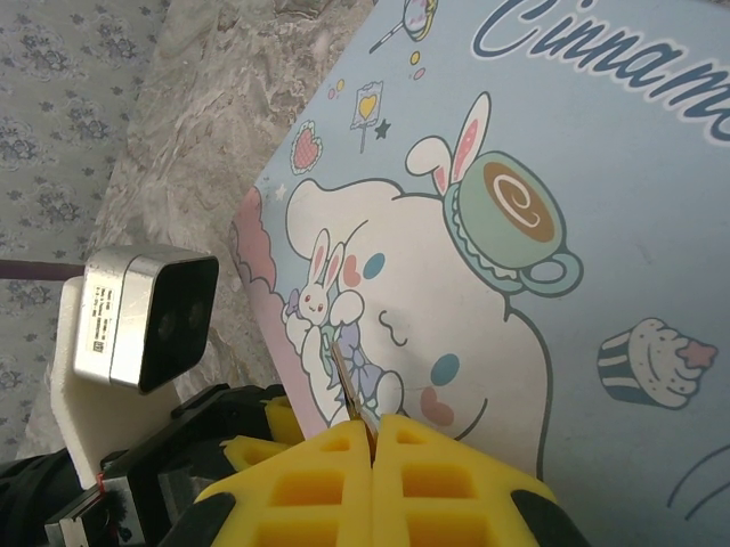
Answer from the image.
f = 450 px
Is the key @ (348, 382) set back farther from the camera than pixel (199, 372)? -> no
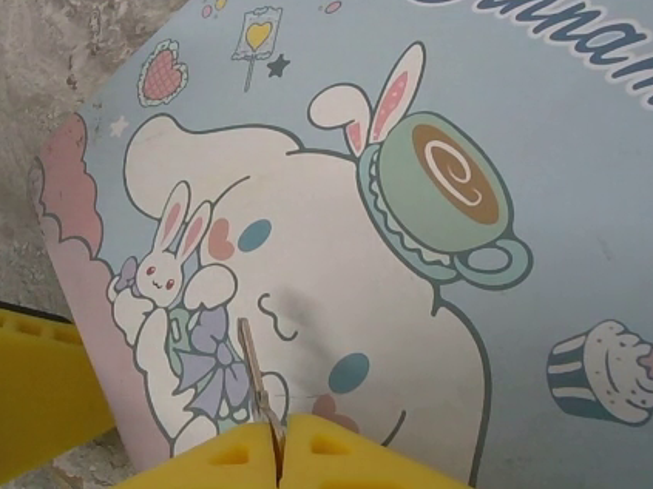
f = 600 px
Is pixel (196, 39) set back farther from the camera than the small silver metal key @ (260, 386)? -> yes
